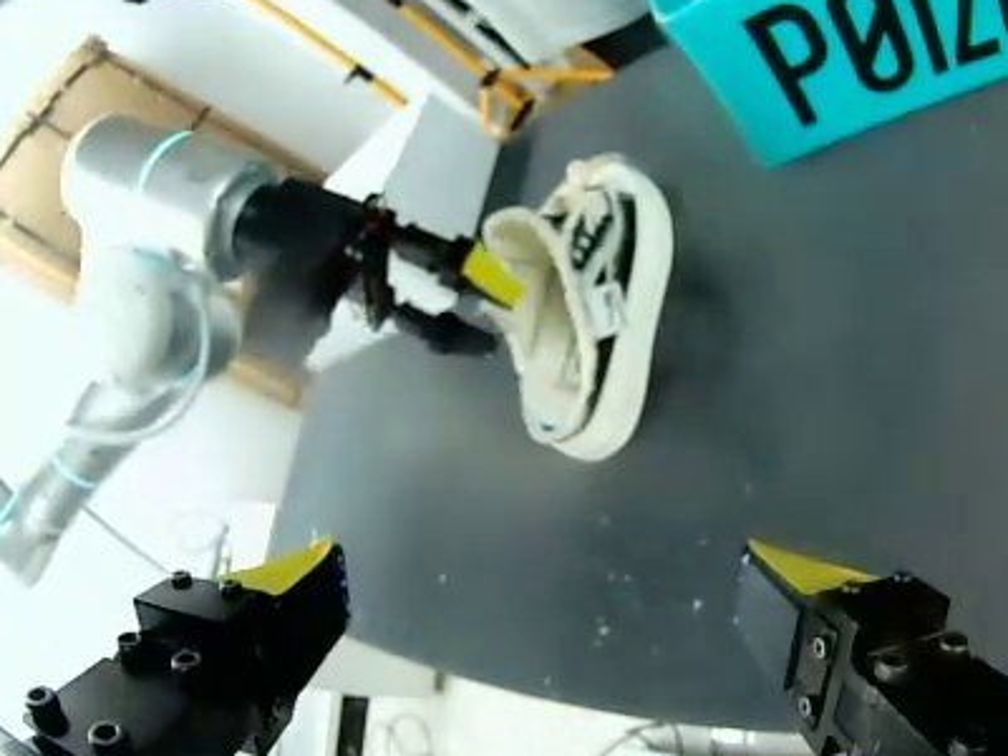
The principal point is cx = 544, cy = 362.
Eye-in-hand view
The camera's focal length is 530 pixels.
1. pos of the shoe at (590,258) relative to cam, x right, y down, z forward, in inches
(1.4, -2.9, 14.5)
